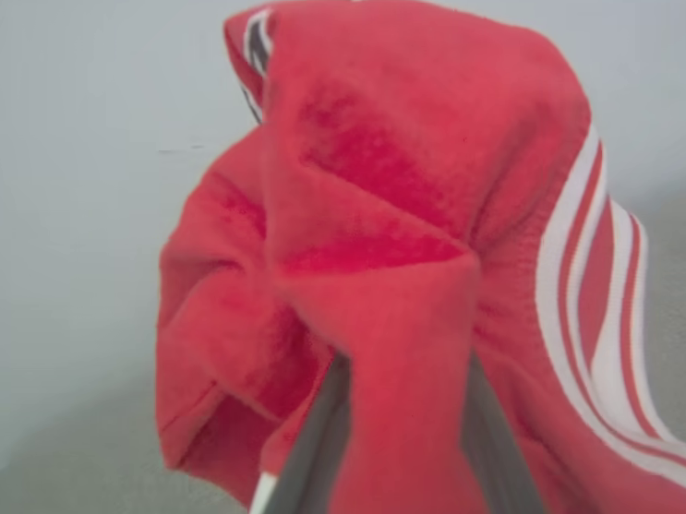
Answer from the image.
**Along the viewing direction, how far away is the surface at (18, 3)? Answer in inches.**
Estimated at 14.3 inches.

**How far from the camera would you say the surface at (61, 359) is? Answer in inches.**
Around 21.6 inches.

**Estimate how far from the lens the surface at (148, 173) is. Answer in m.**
About 0.450 meters from the camera.

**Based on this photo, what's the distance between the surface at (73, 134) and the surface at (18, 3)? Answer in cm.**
It comes to 10.1 centimeters.

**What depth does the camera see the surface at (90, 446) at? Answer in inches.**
Estimated at 16.1 inches.

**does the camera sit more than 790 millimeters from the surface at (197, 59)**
Nope

